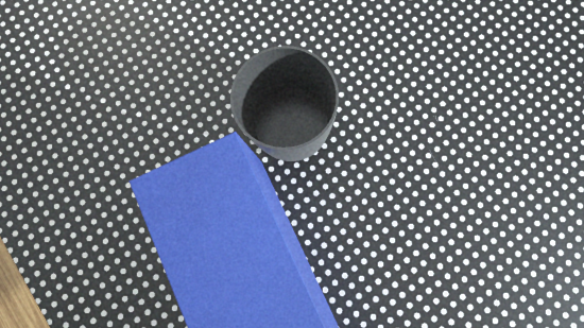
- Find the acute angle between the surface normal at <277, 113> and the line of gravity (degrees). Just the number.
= 0
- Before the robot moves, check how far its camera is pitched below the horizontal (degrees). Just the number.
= 81
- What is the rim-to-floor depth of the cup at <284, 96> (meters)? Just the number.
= 0.078
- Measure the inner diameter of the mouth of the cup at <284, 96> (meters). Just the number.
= 0.074
